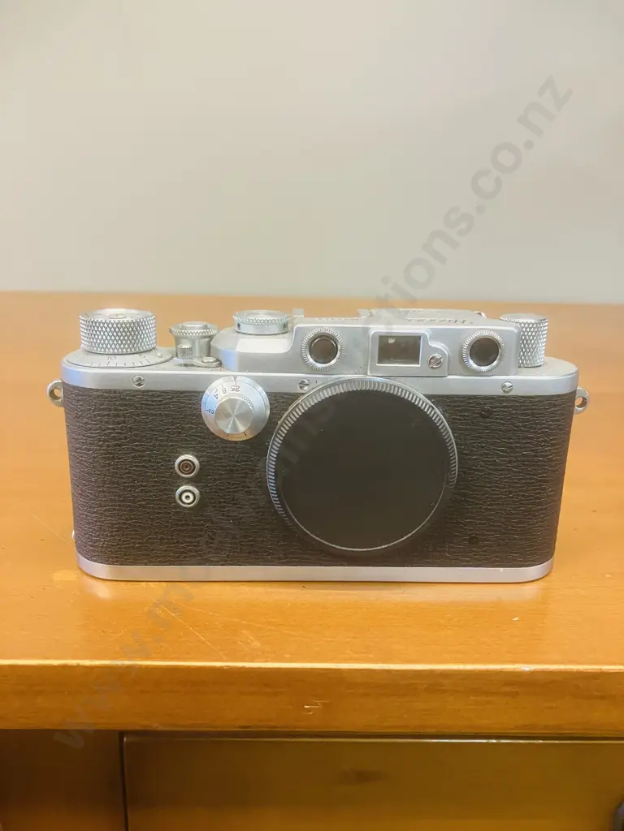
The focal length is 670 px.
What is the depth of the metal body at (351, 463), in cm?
17.9
